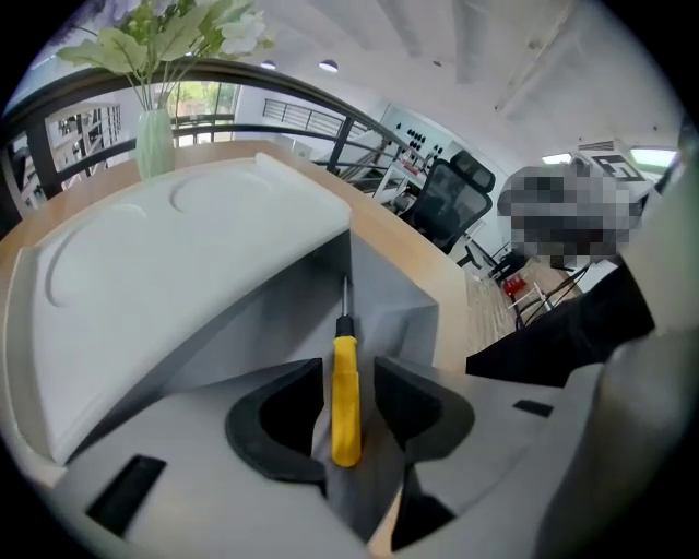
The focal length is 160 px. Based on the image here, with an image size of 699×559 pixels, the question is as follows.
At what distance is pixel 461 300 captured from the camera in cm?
30.1

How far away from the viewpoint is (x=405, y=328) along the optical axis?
0.160 metres

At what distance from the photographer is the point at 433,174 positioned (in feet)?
3.121

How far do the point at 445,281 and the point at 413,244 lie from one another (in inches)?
4.24

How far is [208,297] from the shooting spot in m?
0.063

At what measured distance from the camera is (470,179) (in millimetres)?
860

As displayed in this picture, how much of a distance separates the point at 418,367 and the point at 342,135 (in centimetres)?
132.9

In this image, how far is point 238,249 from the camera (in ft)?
0.278

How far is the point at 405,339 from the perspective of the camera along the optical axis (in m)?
0.150

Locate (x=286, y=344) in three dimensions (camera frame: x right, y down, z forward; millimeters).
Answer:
(-50, 52, 123)

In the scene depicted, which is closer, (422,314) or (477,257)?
(422,314)

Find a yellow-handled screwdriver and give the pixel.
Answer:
(345, 399)

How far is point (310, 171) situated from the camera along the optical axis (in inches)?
15.50

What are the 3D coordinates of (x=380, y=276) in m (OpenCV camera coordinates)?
(0.031, -0.003, 0.162)

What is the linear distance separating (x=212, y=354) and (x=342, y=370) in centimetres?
9.7

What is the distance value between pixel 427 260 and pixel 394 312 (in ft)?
0.712

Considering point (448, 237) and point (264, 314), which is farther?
point (448, 237)

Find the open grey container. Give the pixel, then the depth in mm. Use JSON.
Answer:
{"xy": [382, 296], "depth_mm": 172}

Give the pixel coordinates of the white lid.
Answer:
(164,263)

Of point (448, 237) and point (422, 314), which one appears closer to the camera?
point (422, 314)
